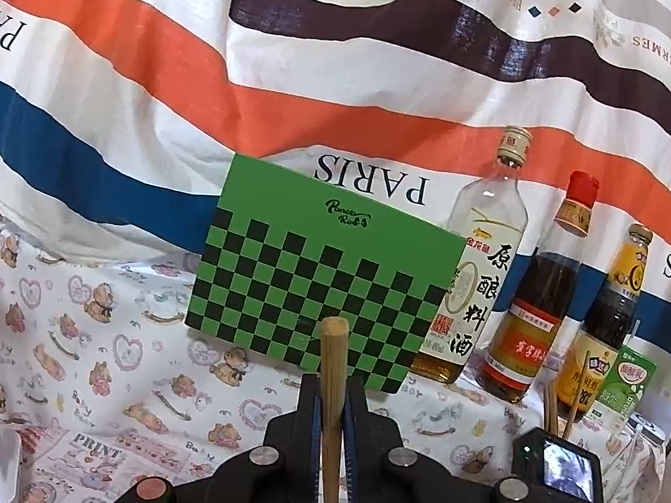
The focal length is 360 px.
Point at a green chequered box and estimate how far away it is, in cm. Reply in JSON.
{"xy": [323, 275], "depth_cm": 24.9}
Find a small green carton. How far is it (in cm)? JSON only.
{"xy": [625, 388], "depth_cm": 34.4}
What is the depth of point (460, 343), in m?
0.323
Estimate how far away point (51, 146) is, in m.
0.236
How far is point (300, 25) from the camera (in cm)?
27.0
